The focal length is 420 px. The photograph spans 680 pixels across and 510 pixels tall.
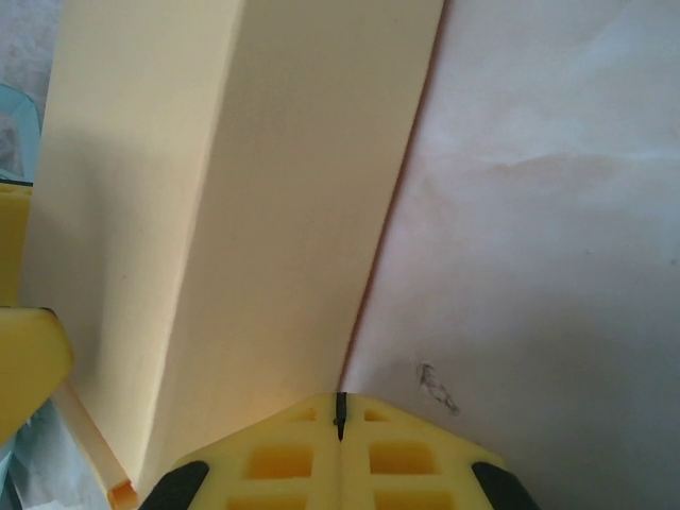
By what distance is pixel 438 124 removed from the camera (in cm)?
8.9

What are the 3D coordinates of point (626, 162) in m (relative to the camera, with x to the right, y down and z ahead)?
(0.046, -0.016, 0.067)

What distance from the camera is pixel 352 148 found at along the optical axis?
8.4cm

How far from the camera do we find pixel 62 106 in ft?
0.408

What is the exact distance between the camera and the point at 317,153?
79 millimetres

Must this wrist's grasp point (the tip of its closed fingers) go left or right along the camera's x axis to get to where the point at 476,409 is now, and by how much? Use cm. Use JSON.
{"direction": "right", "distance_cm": 2.5}

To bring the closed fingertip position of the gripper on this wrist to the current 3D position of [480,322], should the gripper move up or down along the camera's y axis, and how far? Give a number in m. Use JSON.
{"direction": "up", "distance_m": 0.023}

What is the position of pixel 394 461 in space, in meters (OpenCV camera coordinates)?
(0.009, 0.035, 0.072)

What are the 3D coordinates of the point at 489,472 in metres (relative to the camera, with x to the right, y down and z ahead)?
(0.022, 0.031, 0.060)

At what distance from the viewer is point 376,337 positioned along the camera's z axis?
0.313ft

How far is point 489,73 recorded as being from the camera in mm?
83

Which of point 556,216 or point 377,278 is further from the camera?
point 377,278

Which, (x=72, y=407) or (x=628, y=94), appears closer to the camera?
(x=628, y=94)

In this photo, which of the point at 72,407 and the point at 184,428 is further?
the point at 72,407

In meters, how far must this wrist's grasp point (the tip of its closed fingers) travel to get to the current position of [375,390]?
0.009

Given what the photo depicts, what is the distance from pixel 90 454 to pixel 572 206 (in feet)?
0.352

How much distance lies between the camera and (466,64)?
8.6 cm

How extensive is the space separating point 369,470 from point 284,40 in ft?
0.229

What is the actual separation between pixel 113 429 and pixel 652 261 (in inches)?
4.12

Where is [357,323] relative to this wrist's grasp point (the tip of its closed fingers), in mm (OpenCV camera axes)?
(3, -20, 6)

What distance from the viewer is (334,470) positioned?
6.1cm

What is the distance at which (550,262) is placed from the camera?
7.3 centimetres

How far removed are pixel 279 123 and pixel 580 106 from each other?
0.052 metres

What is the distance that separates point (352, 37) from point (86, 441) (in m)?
0.101
